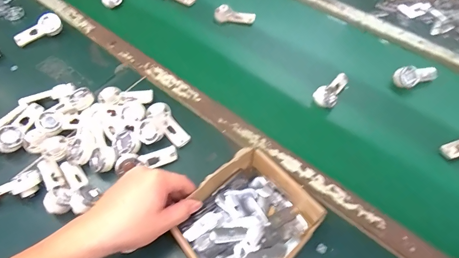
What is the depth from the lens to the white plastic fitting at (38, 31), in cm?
64.1
